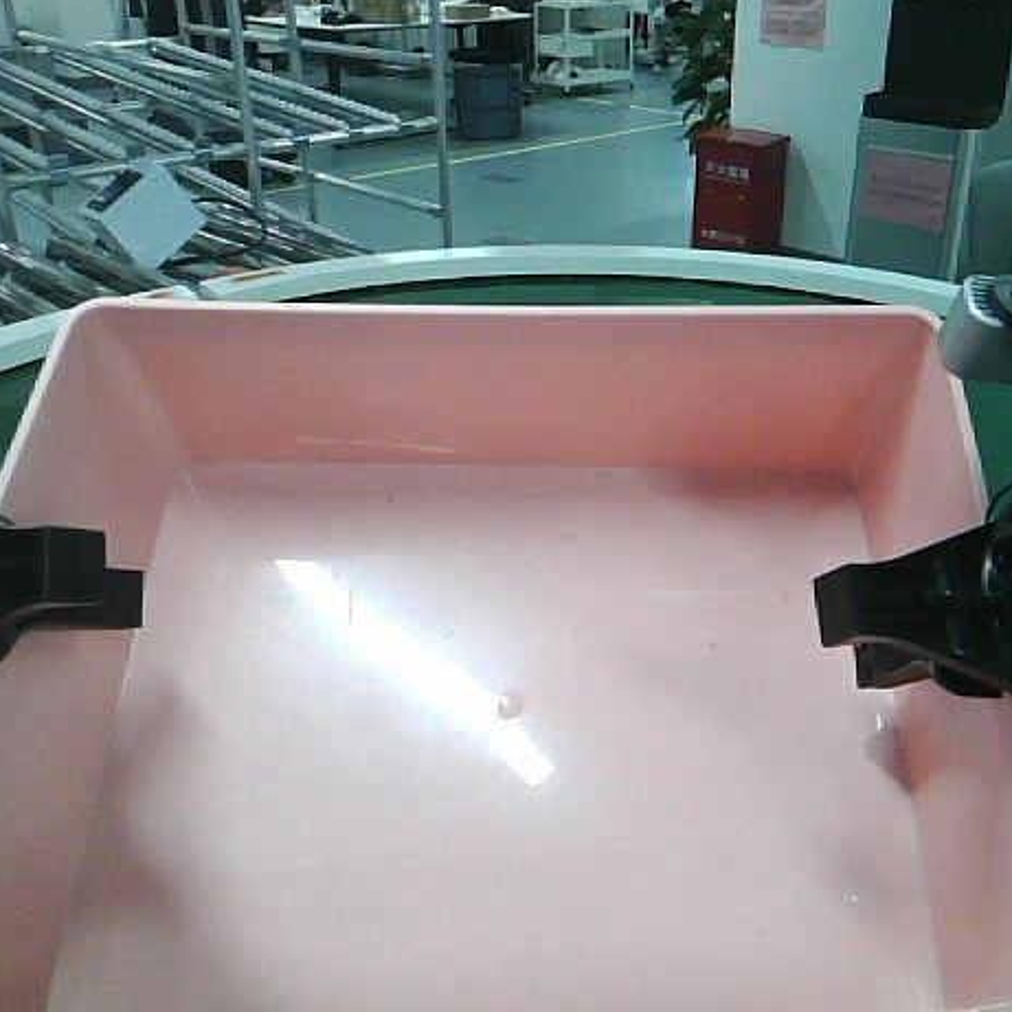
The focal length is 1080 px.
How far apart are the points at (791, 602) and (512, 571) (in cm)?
11.5
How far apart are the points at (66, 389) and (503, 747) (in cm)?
20.5
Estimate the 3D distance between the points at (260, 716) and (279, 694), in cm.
1.1
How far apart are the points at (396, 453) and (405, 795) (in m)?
0.147
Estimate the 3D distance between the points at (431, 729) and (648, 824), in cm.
8.9
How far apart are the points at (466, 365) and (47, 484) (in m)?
0.153
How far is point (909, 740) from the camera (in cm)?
40.6
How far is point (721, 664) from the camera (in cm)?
42.7
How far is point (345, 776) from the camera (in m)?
0.402
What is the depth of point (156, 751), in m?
0.407
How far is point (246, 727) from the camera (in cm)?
41.1
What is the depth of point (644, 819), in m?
0.394
